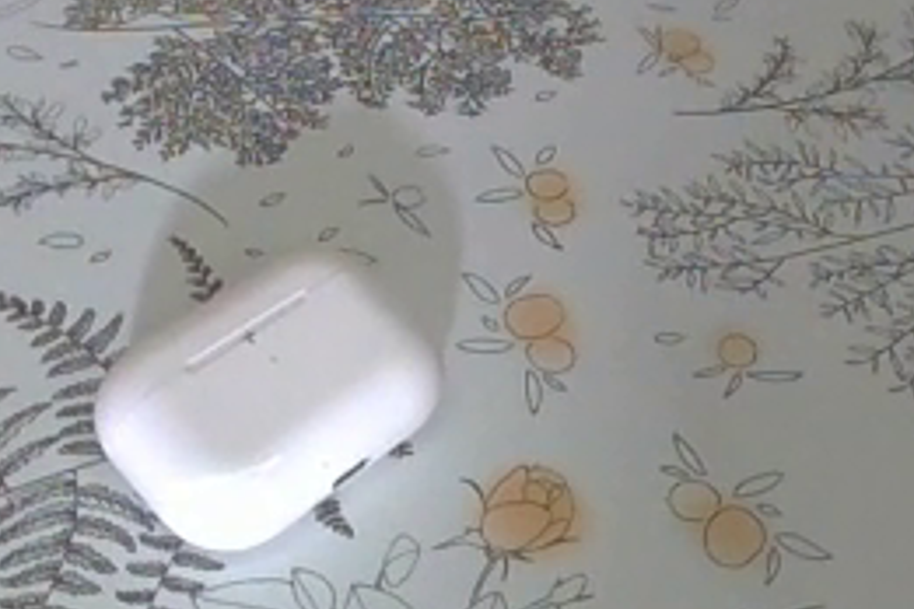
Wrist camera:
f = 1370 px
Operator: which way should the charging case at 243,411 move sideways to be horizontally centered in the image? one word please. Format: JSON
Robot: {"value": "right"}
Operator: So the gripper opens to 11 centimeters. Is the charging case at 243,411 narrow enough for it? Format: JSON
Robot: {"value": true}
